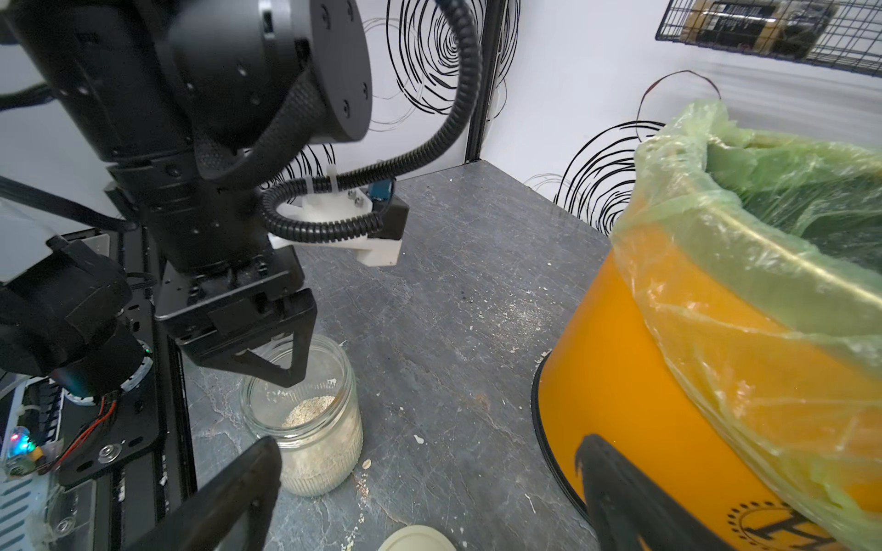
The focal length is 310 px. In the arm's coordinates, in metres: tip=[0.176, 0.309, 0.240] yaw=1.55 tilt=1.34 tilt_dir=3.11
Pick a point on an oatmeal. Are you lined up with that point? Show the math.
Oatmeal: at (310, 410)
Going straight down, the gripper lands: below the picture
Offset right in the picture ≈ -0.083 m
Offset up in the picture ≈ 0.071 m
Picture right, in the arm's axes = (cos(yaw), sin(yaw)) = (cos(1.55), sin(1.55)) = (0.021, 1.000)
Picture up, in the arm's axes = (-sin(yaw), cos(yaw)) = (-1.000, 0.021)
Move = offset right × picture right + offset up × picture up = -0.083 × (0.021, 1.000) + 0.071 × (-1.000, 0.021) = (-0.073, -0.082) m
New position = tip + move = (0.176, 0.309) + (-0.073, -0.082) = (0.103, 0.227) m
Length of the move = √((-0.073)² + (-0.082)²) = 0.110 m
Lined up (within 0.02 m)? 0.110 ≥ 0.02, so no
